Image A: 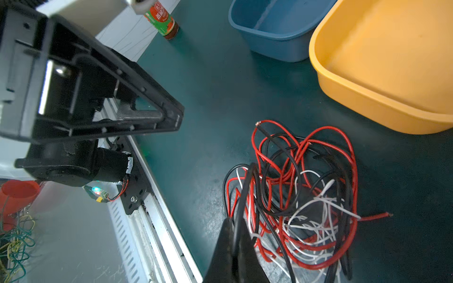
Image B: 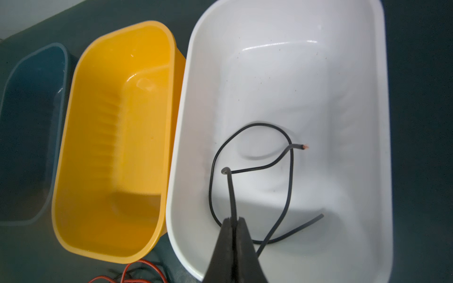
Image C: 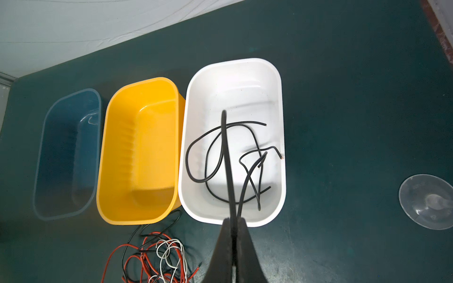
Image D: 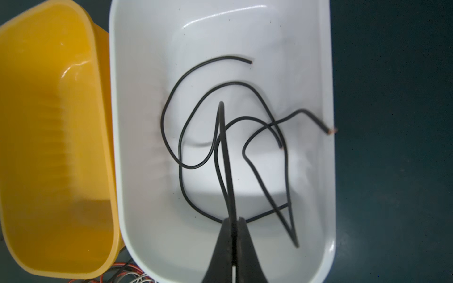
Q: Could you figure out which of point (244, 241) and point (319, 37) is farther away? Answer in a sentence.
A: Point (319, 37) lies farther out.
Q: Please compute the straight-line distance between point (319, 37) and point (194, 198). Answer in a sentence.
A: I get 7.2 in.
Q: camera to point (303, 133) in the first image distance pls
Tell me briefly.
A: Roughly 8.8 in from the viewpoint.
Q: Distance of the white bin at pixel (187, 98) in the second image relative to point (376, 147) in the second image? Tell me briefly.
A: Best guess: 6.4 in.
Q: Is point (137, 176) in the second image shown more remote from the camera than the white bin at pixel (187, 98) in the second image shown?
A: Yes.
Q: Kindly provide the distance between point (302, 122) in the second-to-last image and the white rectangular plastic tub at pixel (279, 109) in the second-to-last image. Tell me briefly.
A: roughly 3.0 in
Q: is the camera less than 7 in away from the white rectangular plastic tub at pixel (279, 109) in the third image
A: No.
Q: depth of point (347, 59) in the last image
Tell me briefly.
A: Around 6.0 in.
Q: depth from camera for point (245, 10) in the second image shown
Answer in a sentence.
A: The depth is 7.0 in.
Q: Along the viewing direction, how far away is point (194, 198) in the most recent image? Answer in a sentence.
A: Point (194, 198) in the most recent image sits about 7.5 in away.
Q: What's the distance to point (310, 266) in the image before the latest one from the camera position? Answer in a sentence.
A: I'd estimate 9.6 in.
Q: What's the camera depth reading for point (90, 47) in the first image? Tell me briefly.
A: 3.6 in.
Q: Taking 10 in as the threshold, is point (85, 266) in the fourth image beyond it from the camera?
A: No.
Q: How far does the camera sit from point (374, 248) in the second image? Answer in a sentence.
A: I'd say 4.1 in.
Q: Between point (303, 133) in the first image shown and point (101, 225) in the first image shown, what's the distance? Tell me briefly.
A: About 17.5 in.
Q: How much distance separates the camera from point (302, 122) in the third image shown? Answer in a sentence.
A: The depth is 11.6 in.
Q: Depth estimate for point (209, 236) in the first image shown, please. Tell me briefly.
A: Roughly 9.3 in from the viewpoint.
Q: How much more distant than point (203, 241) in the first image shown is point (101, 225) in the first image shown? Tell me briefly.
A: About 4.2 in further away.
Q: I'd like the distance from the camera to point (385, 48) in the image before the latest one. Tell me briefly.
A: Close to 11.4 in.
